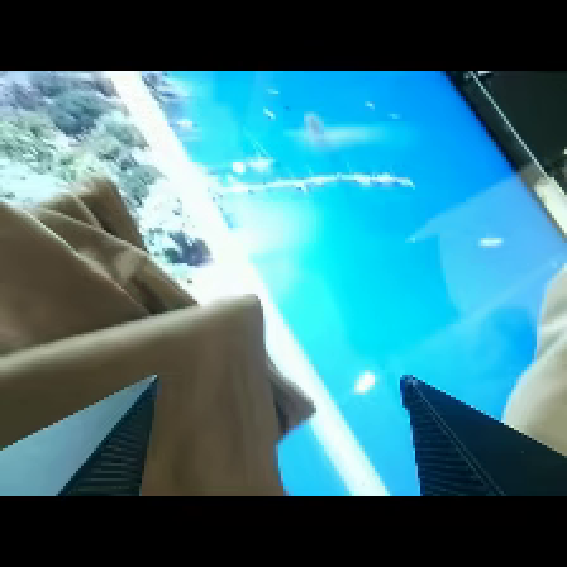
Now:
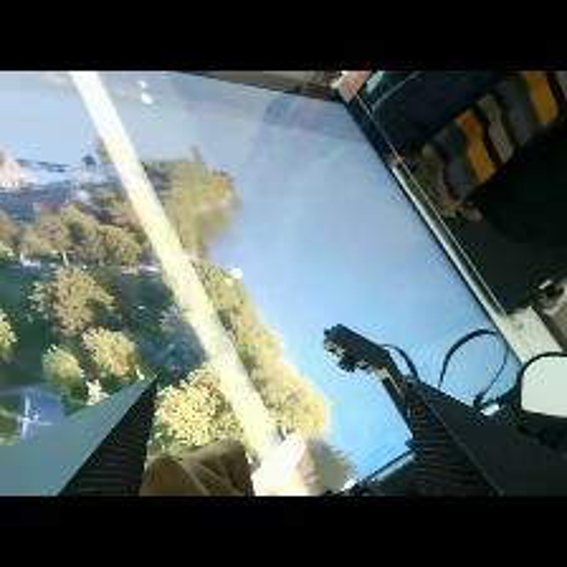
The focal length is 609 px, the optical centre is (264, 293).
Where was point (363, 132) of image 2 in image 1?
out of view
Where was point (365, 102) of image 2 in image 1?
out of view
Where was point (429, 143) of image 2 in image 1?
out of view
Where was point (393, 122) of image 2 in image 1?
out of view
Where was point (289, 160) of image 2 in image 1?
out of view
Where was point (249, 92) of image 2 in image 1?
out of view
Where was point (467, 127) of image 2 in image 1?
out of view
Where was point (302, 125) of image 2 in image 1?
out of view
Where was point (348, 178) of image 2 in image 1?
out of view
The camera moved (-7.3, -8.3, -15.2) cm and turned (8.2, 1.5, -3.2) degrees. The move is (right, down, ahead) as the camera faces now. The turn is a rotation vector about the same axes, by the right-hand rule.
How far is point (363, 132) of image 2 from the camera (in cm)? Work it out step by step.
In image 1: out of view, so can't triangulate
Depth by eye ≈ 92.7 cm
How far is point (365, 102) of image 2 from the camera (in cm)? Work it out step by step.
In image 1: out of view, so can't triangulate
Depth by eye ≈ 97.7 cm
